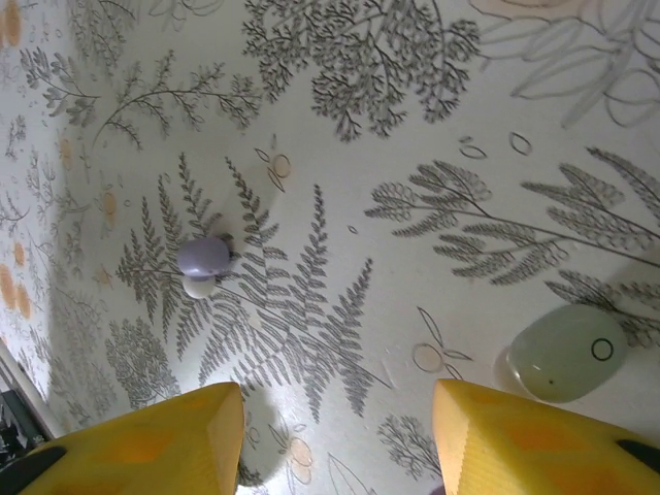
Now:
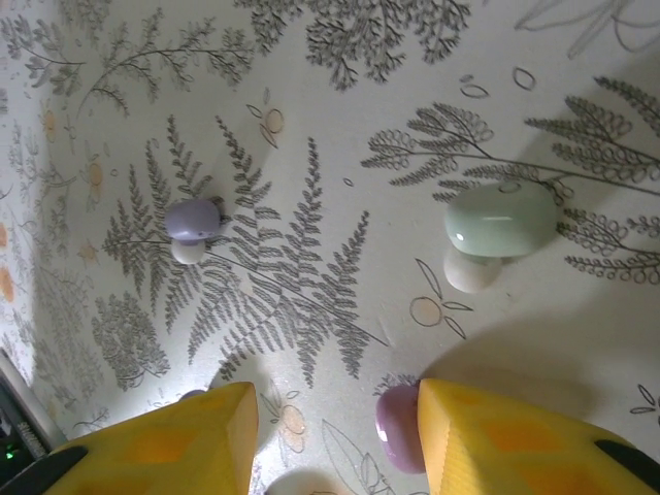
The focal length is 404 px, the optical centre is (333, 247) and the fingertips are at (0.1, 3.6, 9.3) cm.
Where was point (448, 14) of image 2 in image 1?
[447, 78]
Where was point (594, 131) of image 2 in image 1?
[587, 198]
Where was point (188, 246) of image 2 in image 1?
[198, 282]
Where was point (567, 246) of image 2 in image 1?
[562, 307]
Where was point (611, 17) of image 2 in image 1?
[602, 92]
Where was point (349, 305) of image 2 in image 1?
[353, 347]
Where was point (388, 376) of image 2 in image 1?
[391, 417]
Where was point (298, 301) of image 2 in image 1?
[305, 339]
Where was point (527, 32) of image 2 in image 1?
[523, 100]
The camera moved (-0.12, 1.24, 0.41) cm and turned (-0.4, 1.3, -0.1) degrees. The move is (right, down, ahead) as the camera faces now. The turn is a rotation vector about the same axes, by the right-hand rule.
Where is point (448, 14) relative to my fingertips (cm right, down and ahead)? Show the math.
Same point in image 1: (447, 78)
Lens distortion: small
Corrected for the turn = (447, 78) rotated by (0.4, -1.3, 0.1) degrees = (438, 76)
Parallax in y = 76 - 14 = 62 px
Pixels from centre = 76 - 247 = -171 px
Depth = (focal length × move down - pixels from centre × move ahead) / parallax = (404 × 1.24 - (-171) × 0.41) / 62 = (500.96 - (-70.11)) / 62 = 571.07 / 62 = 9.2 cm
Right of the camera = (x - centre x) × depth / focal length = (448 - 333) × 9.2 / 404 = 2.6 cm
Down from the camera = (y - centre y) × depth / focal length = (14 - 247) × 9.2 / 404 = -5.3 cm
Offset = (right, down, depth) - fingertips = (2.6, -5.3, 9.2) - (0.1, 3.6, 9.3) = (2.5, -8.9, -0.1) cm
Between the fingers? no
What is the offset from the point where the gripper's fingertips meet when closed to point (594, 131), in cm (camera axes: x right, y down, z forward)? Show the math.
Same point in image 1: (587, 198)
Lens distortion: small
Corrected for the turn = (587, 198) rotated by (0.4, -1.3, 0.1) degrees = (575, 196)
Parallax in y = 196 - 131 = 65 px
Pixels from centre = 196 - 247 = -51 px
Depth = (focal length × move down - pixels from centre × move ahead) / parallax = (404 × 1.24 - (-51) × 0.41) / 65 = (500.96 - (-20.91)) / 65 = 521.87 / 65 = 8.0 cm
Right of the camera = (x - centre x) × depth / focal length = (594 - 333) × 8.0 / 404 = 5.2 cm
Down from the camera = (y - centre y) × depth / focal length = (131 - 247) × 8.0 / 404 = -2.3 cm
Offset = (right, down, depth) - fingertips = (5.2, -2.3, 8.0) - (0.1, 3.6, 9.3) = (5.1, -5.9, -1.3) cm
Between the fingers? no
